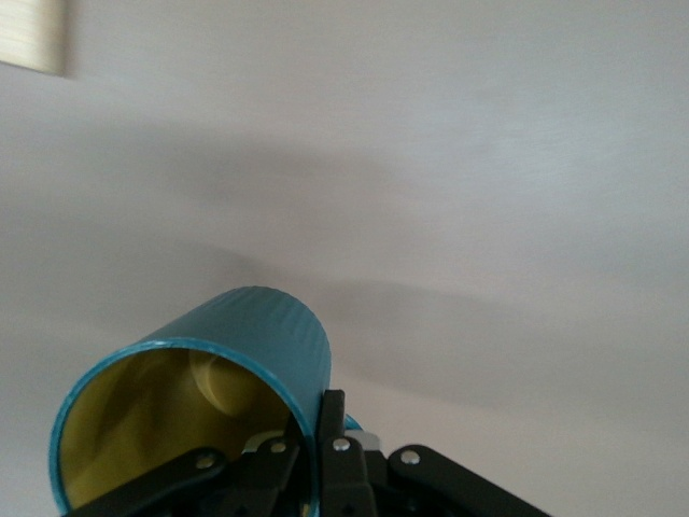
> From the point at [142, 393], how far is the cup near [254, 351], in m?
Just about 0.080 m.
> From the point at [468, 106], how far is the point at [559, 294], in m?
Just about 0.142 m.
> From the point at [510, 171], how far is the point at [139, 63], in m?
Just about 0.249 m.
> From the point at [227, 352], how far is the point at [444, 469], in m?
Just about 0.069 m.
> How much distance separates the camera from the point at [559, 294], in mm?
It's 286 mm away.
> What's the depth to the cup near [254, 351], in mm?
It's about 131 mm away.
